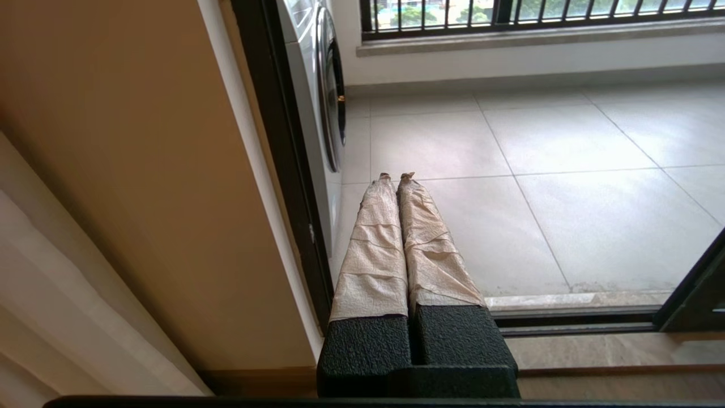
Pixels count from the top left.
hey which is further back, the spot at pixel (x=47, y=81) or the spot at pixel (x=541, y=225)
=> The spot at pixel (x=541, y=225)
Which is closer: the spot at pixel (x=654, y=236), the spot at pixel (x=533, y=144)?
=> The spot at pixel (x=654, y=236)
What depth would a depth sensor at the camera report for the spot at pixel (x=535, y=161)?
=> 1.6 m
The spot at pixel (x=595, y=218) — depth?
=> 1.3 m
